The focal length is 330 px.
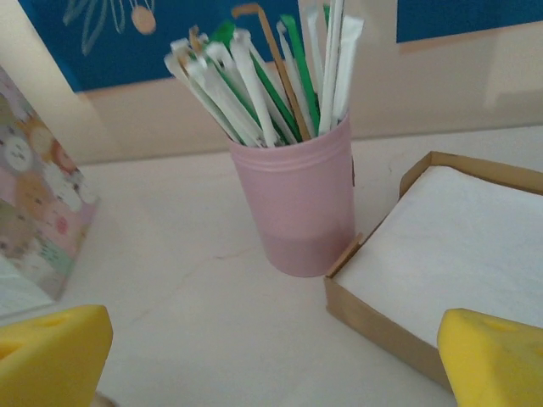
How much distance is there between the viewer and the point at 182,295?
36.3cm

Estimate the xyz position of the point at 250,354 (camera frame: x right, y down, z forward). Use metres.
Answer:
(-0.017, 0.136, 0.297)

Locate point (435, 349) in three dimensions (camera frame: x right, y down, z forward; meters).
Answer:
(0.110, 0.097, 0.219)

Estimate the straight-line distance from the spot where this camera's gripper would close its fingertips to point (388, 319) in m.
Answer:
0.175

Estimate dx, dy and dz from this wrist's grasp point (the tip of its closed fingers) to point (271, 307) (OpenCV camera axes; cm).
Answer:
(0.0, 6.9, 23.6)

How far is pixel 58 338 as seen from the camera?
0.073 metres

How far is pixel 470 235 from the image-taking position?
306 millimetres

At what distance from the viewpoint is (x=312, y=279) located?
344 mm

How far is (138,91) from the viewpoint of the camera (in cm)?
56.9

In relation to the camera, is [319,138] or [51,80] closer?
[319,138]

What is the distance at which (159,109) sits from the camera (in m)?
0.586

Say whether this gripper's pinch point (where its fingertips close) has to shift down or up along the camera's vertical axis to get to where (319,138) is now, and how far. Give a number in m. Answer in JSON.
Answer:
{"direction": "up", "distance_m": 0.083}

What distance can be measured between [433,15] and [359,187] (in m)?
0.238

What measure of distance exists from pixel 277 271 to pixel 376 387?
14.5 centimetres

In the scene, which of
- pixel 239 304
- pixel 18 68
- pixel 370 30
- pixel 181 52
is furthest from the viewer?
pixel 18 68

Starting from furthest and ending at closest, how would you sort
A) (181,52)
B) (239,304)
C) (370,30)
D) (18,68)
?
(18,68) > (370,30) > (239,304) > (181,52)

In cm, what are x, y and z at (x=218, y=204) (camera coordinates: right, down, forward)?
(-7.2, 0.2, 47.1)

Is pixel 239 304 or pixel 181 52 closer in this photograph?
pixel 181 52

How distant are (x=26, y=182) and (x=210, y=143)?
301 mm

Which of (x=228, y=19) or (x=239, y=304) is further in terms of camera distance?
(x=228, y=19)

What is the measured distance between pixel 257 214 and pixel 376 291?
5.02 inches

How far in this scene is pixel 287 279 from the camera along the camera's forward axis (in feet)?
1.152

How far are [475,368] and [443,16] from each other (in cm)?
47.2

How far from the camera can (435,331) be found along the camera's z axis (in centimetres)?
24.6

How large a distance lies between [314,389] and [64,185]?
0.418 meters

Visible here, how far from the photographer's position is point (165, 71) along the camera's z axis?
1.760 feet

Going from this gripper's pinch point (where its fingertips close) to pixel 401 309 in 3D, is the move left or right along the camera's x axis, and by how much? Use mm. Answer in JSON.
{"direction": "right", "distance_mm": 105}
